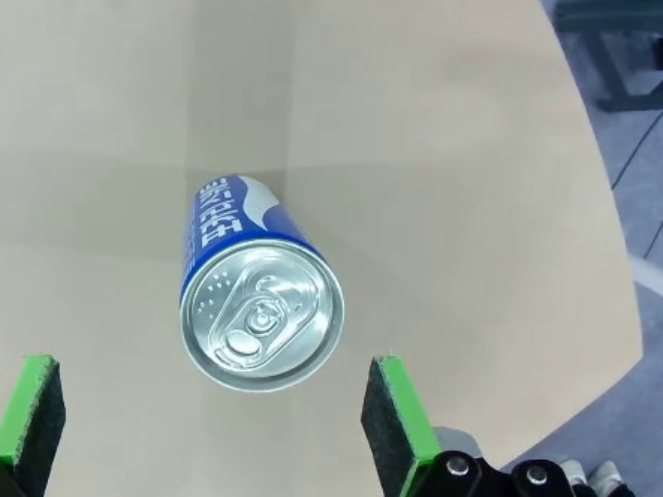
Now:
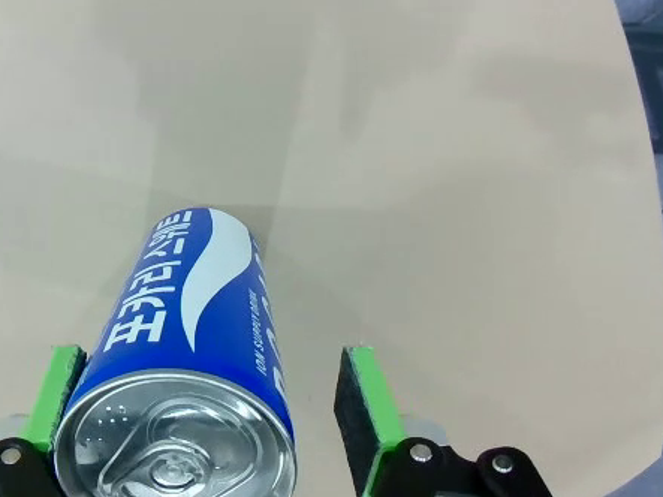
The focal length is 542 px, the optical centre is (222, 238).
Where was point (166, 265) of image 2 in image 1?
[224, 203]
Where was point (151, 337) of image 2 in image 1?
[236, 229]
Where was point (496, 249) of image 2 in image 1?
[462, 183]
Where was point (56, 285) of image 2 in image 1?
[114, 257]
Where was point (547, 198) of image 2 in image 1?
[496, 138]
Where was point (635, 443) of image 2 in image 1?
[615, 343]
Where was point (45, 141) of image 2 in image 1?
[97, 138]
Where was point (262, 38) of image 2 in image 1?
[261, 39]
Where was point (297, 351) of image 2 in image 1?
hidden
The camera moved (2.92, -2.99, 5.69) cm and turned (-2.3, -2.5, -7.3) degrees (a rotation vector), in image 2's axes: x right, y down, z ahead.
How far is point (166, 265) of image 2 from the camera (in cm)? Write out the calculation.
Match in image 1: (224, 203)
Lens distortion: small
Corrected for the turn = (224, 203) rotated by (2.3, 2.5, 7.3) degrees = (253, 183)
Parallax in x = 253 - 166 = 87 px
Pixels from centre = 253 - 222 = 31 px
Depth = (focal length * move right - pixels from centre * move ahead) / parallax = (542 * 2.92 - 31 * 5.69) / 87 = (1582.64 - 176.39) / 87 = 1406.25 / 87 = 16.2 cm
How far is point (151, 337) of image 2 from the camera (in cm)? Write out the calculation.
Match in image 1: (236, 229)
Lens distortion: small
Corrected for the turn = (236, 229) rotated by (2.3, 2.5, 7.3) degrees = (262, 211)
Parallax in y = 211 - 337 = -126 px
Pixels from centre = 211 - 238 = -27 px
Depth = (focal length * move down - pixels from centre * move ahead) / parallax = (542 * (-2.99) - (-27) * 5.69) / (-126) = (-1620.58 - (-153.63)) / (-126) = -1466.95 / (-126) = 11.6 cm
